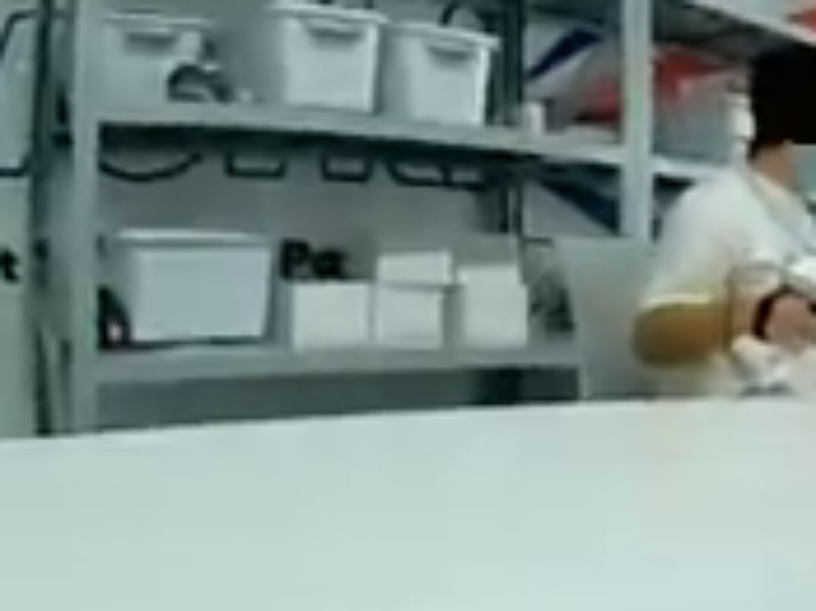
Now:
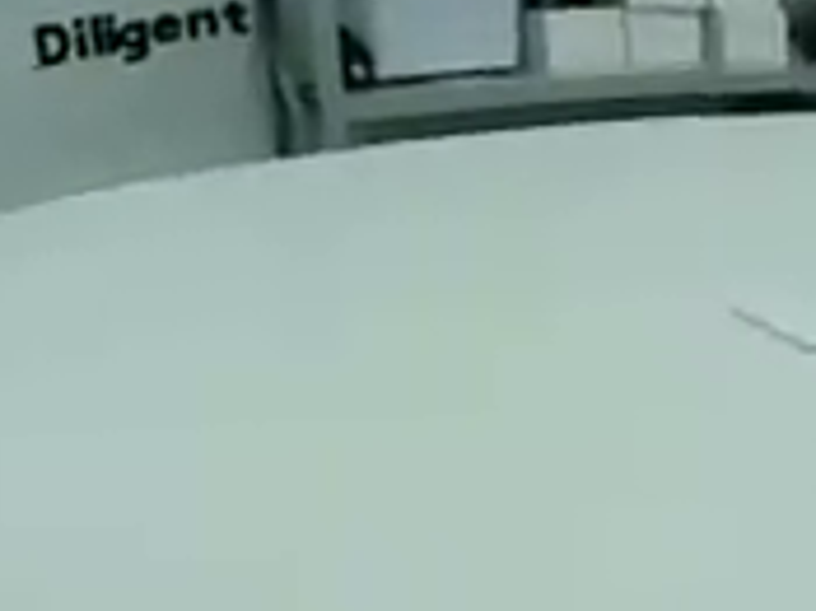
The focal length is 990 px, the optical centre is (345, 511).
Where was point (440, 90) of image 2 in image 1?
[186, 357]
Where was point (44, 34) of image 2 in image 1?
out of view
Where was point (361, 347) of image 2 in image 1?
out of view
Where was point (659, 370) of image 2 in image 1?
out of view
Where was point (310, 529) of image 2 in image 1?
out of view
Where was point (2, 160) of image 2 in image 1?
out of view
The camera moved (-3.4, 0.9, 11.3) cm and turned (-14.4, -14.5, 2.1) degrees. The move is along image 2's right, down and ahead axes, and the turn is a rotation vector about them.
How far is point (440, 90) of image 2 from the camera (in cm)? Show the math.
In image 1: (186, 357)
Lens distortion: too large to triangulate
Depth by eye ≈ 196.7 cm
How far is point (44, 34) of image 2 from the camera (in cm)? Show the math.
In image 1: out of view, so can't triangulate
Depth by eye ≈ 212.0 cm
